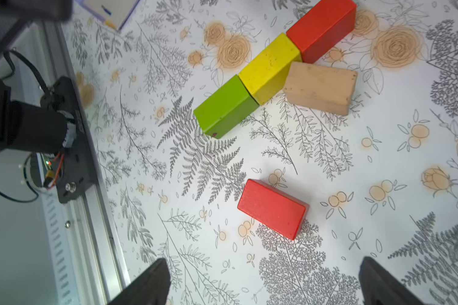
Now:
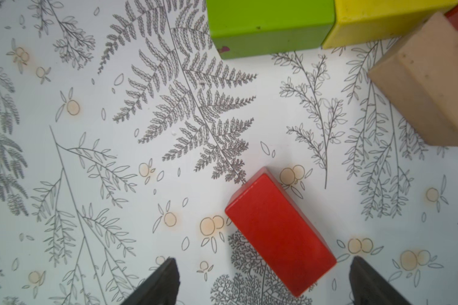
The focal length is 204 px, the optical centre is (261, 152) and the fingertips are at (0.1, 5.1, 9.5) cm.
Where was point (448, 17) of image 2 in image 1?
[302, 58]
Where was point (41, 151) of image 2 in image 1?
[156, 227]
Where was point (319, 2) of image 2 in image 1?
[239, 92]
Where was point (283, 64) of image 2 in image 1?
[246, 124]
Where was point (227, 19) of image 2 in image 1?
[206, 123]
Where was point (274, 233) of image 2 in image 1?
[268, 210]
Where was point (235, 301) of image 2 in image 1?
[276, 274]
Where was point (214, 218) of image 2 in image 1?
[244, 223]
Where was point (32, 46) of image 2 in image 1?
[144, 180]
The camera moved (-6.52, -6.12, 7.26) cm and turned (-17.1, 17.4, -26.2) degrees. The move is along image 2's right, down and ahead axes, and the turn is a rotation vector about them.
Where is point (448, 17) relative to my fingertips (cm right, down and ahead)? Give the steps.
In image 1: (302, 58)
Lens distortion: small
Without the rotation = (302, 58) rotated by (17.1, -17.4, 26.2) degrees = (300, -1)
Shift in x = 300 - 448 = -148 px
Pixels from centre = 300 - 261 = 39 px
Depth = (focal length * move right - pixels from centre * move ahead) / shift = (204 * (-6.52) - 39 * 7.26) / (-148) = (-1330.08 - 283.14) / (-148) = -1613.22 / (-148) = 10.9 cm
Right of the camera ~ 10.0 cm
Down from the camera ~ -6.8 cm
From the fingertips = (right, down, depth) - fingertips = (10.0, -6.8, 10.9) - (0.1, 5.1, 9.5) = (9.9, -11.9, 1.4) cm
Between the fingers? no
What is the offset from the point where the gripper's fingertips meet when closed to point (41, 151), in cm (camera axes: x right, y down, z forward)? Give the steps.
In image 1: (156, 227)
Lens distortion: small, but non-square pixels can throw off triangulation
Estimated depth ~ 13.0 cm
Right of the camera = (x - centre x) * depth / focal length = (41 - 261) * 13.0 / 204 = -14.0 cm
Down from the camera = (y - centre y) * depth / focal length = (151 - 152) * 13.0 / 204 = -0.1 cm
From the fingertips = (right, down, depth) - fingertips = (-14.0, -0.1, 13.0) - (0.1, 5.1, 9.5) = (-14.1, -5.2, 3.5) cm
Between the fingers? no
